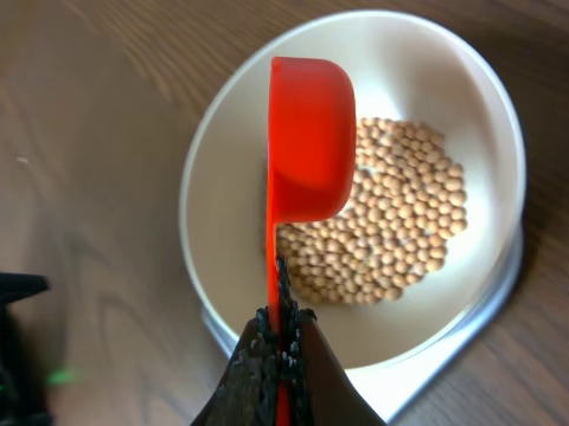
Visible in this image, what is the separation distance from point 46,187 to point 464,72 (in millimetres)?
555

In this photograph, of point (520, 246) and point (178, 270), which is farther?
point (178, 270)

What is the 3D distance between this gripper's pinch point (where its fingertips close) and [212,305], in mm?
110

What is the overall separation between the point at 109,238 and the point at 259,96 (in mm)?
291

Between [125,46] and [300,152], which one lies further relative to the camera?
[125,46]

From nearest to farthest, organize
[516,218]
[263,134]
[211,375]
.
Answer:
[516,218] → [263,134] → [211,375]

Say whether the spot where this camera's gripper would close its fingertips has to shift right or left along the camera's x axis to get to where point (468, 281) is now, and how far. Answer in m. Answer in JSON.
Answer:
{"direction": "right", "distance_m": 0.079}

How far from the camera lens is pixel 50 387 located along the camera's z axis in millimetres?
443

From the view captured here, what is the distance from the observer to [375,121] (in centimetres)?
23.1

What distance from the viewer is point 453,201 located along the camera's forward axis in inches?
7.90

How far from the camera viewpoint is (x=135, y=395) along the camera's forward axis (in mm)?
363

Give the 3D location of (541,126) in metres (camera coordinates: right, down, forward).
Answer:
(0.147, -0.050, 0.224)

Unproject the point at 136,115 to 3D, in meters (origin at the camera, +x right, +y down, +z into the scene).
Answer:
(-0.172, -0.114, 0.442)

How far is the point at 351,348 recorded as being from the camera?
175 mm

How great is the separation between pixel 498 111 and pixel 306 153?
85 millimetres

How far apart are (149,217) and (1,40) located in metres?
0.579

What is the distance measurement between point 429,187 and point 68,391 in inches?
17.44

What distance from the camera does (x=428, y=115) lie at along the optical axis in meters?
0.209

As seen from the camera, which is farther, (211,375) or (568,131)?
(211,375)

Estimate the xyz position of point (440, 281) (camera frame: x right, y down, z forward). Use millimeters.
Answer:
(77, 34, 193)

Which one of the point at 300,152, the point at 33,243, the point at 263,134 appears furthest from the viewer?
the point at 33,243

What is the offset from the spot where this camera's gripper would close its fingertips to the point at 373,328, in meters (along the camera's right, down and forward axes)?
(0.048, 0.023, 0.097)

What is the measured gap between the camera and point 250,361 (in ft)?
0.250

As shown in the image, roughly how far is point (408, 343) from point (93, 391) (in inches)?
14.90

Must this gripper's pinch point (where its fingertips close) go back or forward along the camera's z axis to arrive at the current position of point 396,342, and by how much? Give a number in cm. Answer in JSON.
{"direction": "forward", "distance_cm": 6.5}

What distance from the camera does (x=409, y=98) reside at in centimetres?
21.0

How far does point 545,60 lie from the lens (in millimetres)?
228
